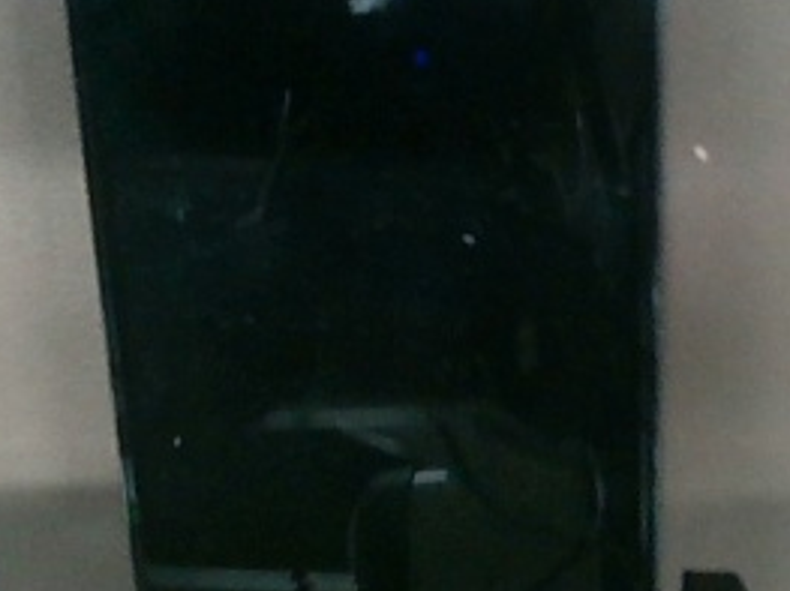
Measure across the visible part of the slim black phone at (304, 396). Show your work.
Actual size: about 7.1 cm
Endpoints: (115, 396), (656, 396)
Size in pixels = 656 - 115 = 541 px
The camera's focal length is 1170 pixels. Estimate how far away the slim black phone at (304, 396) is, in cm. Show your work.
Distance = focal length * actual size / size in pixels = 1170 * 7.1 / 541 = 15.4 cm
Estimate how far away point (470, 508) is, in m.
0.156
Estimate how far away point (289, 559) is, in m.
0.158
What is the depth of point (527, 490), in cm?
15.5
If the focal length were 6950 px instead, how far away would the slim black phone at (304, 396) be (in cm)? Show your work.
Distance = focal length * actual size / size in pixels = 6950 * 7.1 / 541 = 91.2 cm
